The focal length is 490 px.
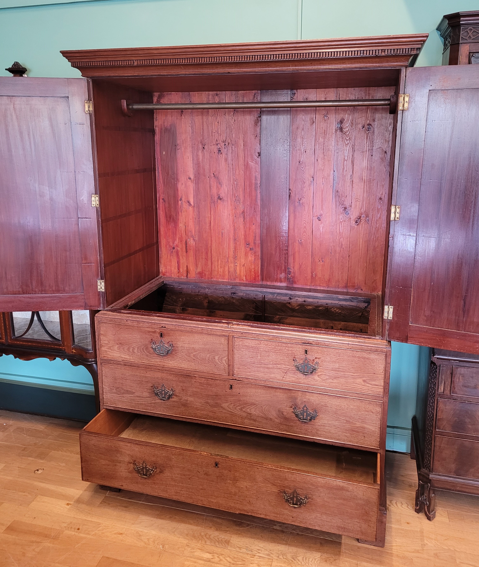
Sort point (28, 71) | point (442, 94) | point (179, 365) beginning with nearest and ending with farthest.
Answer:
point (442, 94)
point (179, 365)
point (28, 71)

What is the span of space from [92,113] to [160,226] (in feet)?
2.51

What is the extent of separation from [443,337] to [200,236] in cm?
127

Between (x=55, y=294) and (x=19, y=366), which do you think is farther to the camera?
(x=19, y=366)

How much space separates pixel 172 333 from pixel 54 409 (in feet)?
3.95

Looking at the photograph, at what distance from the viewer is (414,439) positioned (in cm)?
229

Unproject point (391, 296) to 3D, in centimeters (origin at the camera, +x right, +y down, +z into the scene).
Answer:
(54, 5, 175)

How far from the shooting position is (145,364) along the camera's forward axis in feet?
6.76

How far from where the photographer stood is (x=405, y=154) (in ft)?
5.39

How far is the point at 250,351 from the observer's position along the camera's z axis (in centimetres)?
191

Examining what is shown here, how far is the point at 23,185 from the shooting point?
194 centimetres

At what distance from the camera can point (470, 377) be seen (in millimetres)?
1857

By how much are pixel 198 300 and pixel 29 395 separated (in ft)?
3.95

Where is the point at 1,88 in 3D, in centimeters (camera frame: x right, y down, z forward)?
(-89, -73, 184)

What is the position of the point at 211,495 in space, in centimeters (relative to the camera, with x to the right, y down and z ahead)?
(-11, 82, 191)

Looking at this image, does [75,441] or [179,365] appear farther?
[75,441]

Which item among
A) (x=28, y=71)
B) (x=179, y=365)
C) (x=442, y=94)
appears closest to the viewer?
(x=442, y=94)

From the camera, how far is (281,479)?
1791 millimetres

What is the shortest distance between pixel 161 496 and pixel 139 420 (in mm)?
400

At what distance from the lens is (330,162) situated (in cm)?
222

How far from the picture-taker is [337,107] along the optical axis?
2146mm

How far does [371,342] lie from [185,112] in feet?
4.57
